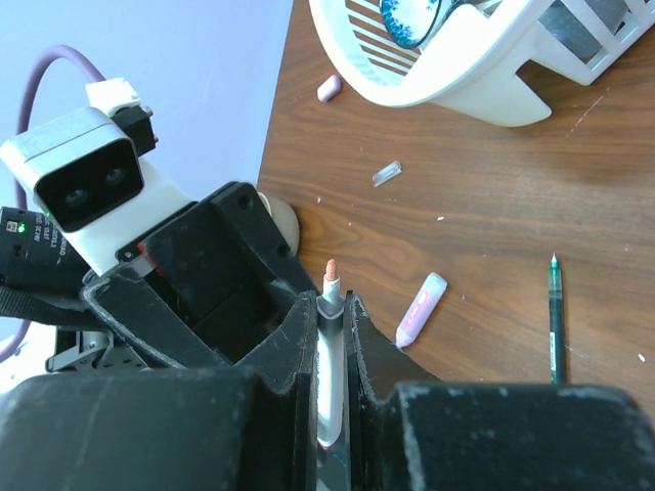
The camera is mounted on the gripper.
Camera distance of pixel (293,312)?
11.9 cm
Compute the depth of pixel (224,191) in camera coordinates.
20.4 cm
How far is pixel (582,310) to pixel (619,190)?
9.5 cm
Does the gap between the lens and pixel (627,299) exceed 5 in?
Yes
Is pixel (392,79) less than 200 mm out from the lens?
No
